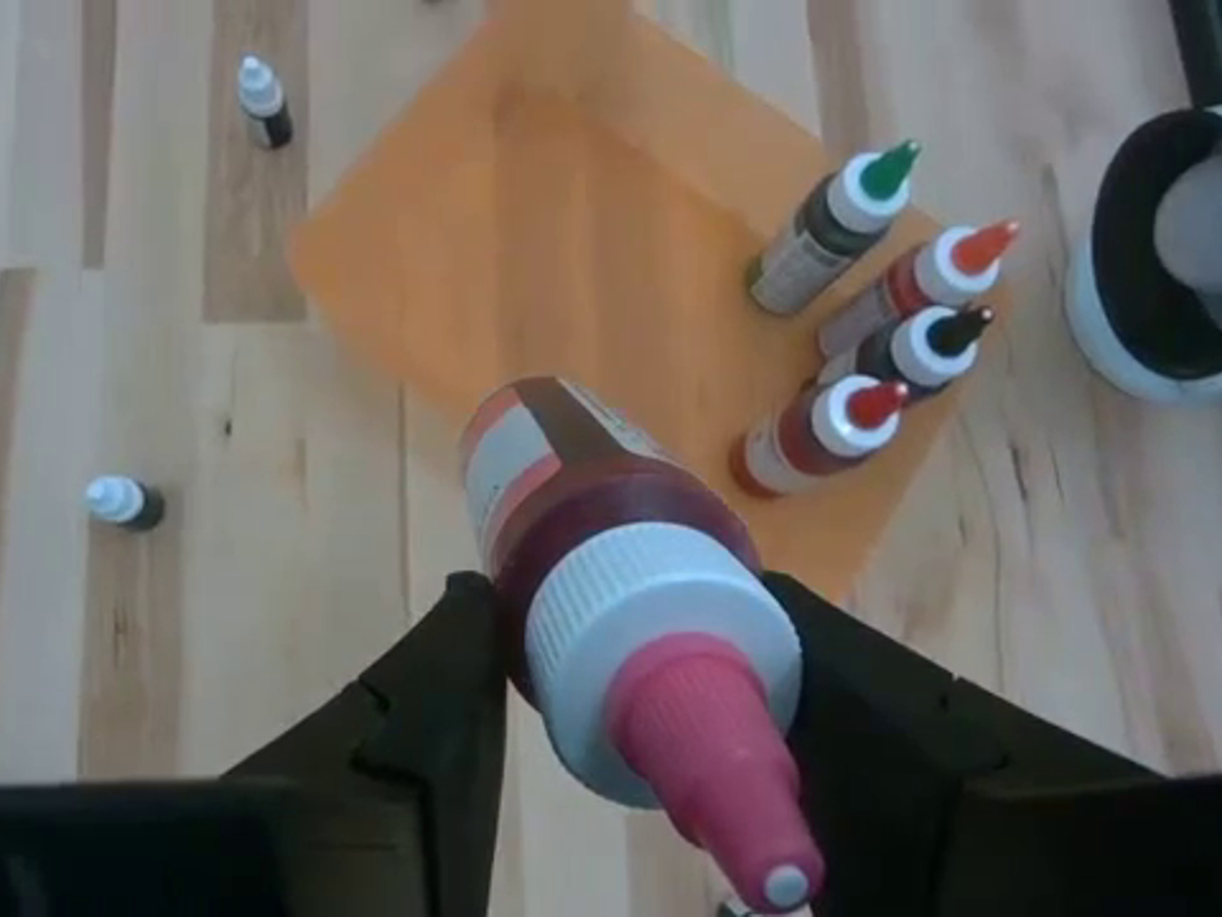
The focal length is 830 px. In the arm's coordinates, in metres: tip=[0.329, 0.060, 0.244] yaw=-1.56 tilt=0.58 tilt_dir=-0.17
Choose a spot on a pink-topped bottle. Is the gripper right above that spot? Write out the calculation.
Pink-topped bottle: pixel (655, 640)
Spot straight below the gripper: (626, 603)
Gap right in the picture ~ -0.003 m
Gap up in the picture ~ -0.004 m
Picture right, in the arm's axes = (cos(yaw), sin(yaw)) = (cos(-1.56), sin(-1.56)) = (0.011, -1.000)
Picture up, in the arm's axes = (-sin(yaw), cos(yaw)) = (1.000, 0.011)
Move = gap right * picture right + gap up * picture up = -0.003 * (0.011, -1.000) + (-0.004) * (1.000, 0.011) = (-0.004, 0.003) m
New position = tip + move = (0.329, 0.060) + (-0.004, 0.003) = (0.325, 0.063) m
Length of the move = sqrt((-0.004)**2 + 0.003**2) = 0.005 m
Lined up (within 0.02 m)? 0.005 < 0.02, so yes
